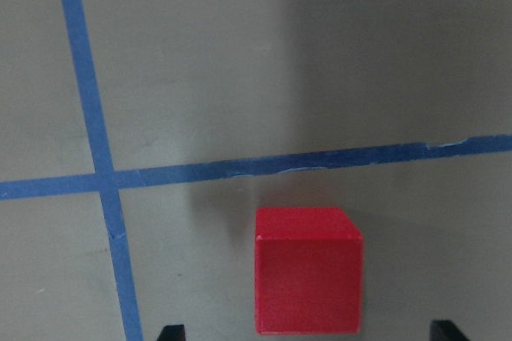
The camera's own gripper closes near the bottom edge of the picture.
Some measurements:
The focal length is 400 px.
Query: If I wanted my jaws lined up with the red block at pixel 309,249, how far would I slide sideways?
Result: Right: 0.3cm
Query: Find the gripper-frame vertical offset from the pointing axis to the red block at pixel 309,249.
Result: Up: 2.9cm
